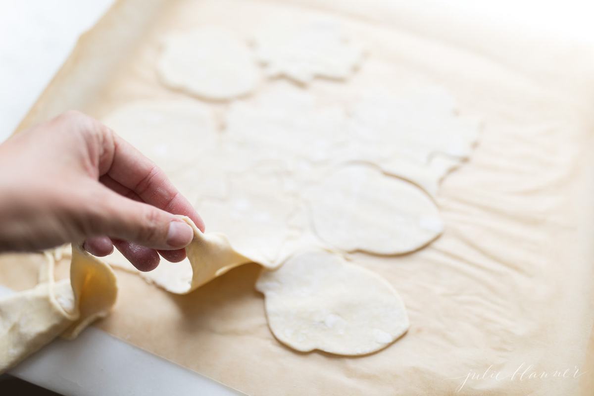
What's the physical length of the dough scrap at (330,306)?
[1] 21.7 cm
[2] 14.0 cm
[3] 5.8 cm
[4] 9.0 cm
4
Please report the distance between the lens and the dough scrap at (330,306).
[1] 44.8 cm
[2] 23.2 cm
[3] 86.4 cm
1
